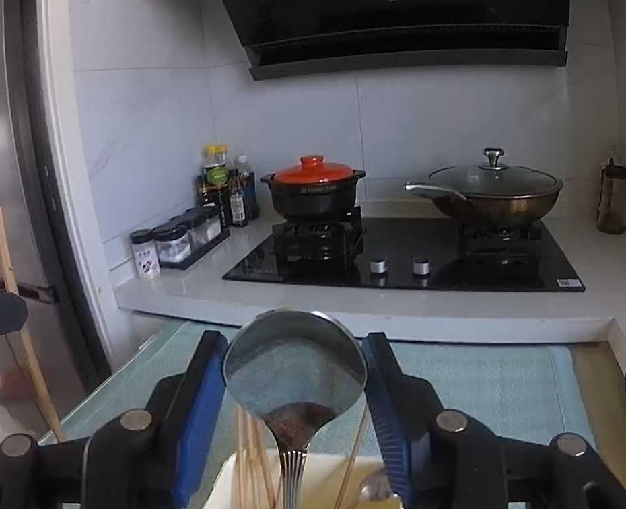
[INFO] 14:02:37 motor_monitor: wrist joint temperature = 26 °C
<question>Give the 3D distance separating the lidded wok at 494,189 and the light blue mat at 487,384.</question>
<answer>The distance is about 37.8 centimetres.</answer>
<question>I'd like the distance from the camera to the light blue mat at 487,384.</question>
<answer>Close to 56.6 centimetres.</answer>
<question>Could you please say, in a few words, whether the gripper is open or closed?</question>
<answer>Open, with its jaws apart.</answer>
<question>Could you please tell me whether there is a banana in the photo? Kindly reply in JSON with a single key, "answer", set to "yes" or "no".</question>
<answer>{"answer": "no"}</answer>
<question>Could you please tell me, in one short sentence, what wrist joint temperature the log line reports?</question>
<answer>The log reports a wrist joint temperature of 26 °C.</answer>
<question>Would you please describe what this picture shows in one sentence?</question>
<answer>A gripper is in front of a kitchen counter, with a metal spoon-like utensil between its jaws and cookware on a black hob beyond.</answer>
